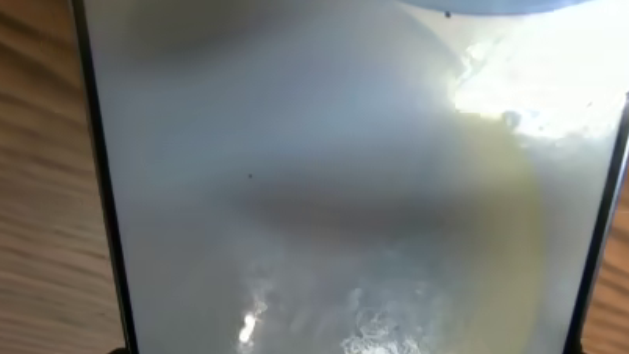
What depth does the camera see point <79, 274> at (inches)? 5.1
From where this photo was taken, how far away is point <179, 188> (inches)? 2.9
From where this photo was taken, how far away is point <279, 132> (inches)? 2.8
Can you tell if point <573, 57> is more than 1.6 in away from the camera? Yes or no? yes
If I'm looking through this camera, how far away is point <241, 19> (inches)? 2.6
